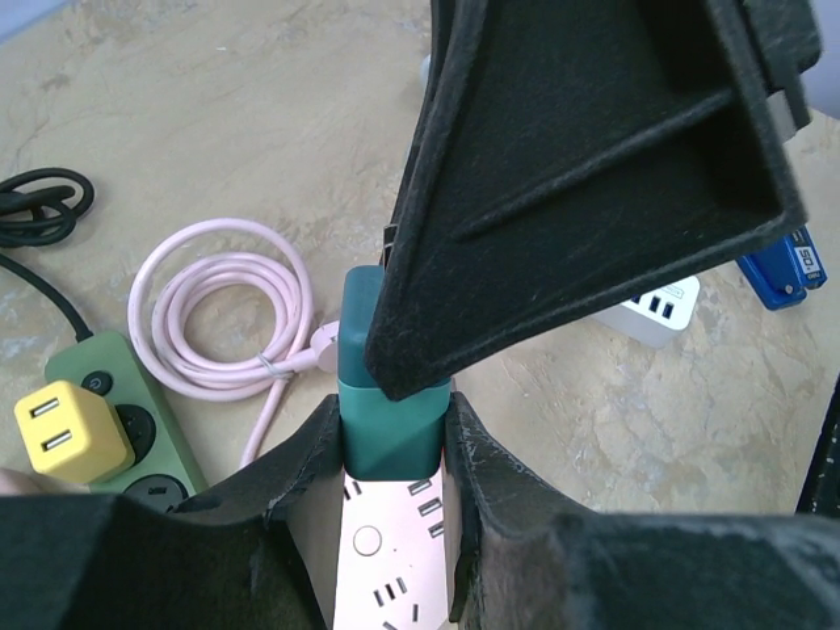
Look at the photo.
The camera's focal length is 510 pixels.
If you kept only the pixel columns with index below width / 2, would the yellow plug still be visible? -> Yes.
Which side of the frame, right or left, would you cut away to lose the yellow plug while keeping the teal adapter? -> Left.
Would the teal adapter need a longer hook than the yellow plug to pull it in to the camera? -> No.
